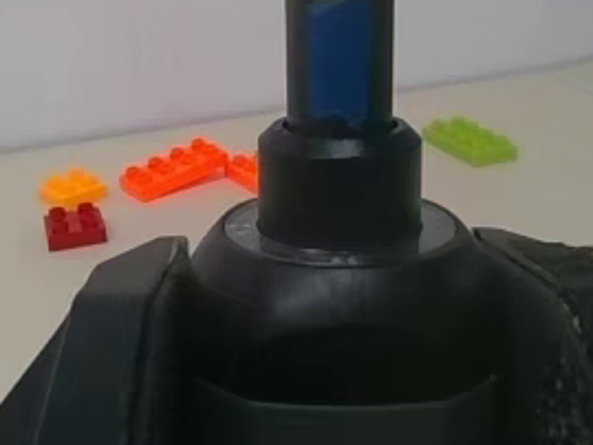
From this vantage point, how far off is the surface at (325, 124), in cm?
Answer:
8.5 centimetres
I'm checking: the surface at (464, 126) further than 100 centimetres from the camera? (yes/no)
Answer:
No
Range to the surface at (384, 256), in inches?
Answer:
3.3 inches
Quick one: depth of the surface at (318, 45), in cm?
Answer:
8.3 centimetres
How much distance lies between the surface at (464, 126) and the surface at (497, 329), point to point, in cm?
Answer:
53.2 centimetres
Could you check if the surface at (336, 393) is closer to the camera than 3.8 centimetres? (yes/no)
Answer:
No
